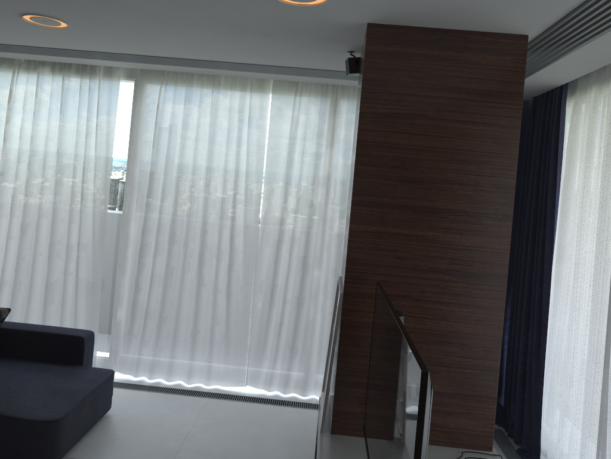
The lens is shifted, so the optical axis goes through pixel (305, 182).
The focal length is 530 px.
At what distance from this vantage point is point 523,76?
8.50ft

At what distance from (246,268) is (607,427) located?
2.65 meters

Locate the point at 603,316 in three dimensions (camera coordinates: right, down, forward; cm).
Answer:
(171, 77, 302)

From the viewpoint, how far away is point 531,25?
246 centimetres

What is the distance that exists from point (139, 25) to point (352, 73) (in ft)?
4.18

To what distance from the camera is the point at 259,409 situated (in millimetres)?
3991

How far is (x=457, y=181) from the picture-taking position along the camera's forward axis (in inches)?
102

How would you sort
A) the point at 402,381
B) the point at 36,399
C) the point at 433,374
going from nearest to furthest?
the point at 402,381
the point at 433,374
the point at 36,399

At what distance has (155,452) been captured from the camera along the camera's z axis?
128 inches

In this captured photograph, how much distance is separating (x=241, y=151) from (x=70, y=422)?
2236mm

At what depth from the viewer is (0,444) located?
293 centimetres

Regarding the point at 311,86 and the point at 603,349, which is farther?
the point at 311,86

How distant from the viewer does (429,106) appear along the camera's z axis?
2.61 metres

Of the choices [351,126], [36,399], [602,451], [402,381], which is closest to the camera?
[402,381]

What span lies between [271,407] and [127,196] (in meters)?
2.09

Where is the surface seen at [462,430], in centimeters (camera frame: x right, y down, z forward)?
(77, 121, 258)

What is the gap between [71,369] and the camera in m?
3.64

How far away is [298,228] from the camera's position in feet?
14.2

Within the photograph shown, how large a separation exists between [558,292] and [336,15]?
94.3 inches

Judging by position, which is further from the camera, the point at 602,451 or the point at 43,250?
the point at 43,250

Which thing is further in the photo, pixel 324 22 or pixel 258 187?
pixel 258 187

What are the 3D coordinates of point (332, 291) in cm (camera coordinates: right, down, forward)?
(22, 89, 427)

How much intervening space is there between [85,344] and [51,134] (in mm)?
1811
